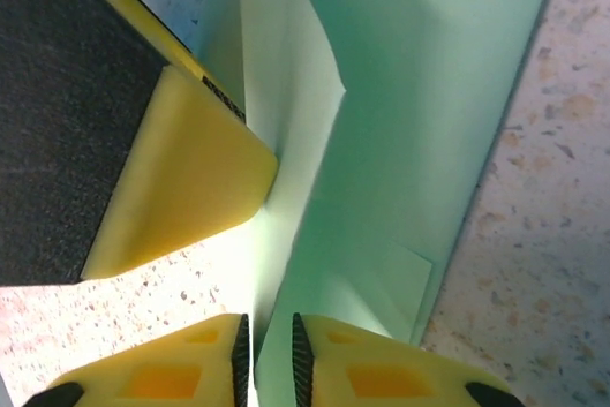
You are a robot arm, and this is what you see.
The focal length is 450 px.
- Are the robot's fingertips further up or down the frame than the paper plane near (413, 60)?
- down
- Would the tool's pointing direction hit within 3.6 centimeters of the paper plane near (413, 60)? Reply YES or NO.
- NO
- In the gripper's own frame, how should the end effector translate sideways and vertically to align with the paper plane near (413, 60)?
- right 1.2 inches and up 2.0 inches
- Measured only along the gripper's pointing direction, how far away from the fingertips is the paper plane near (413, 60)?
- 1.1 inches
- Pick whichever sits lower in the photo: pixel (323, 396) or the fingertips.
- pixel (323, 396)
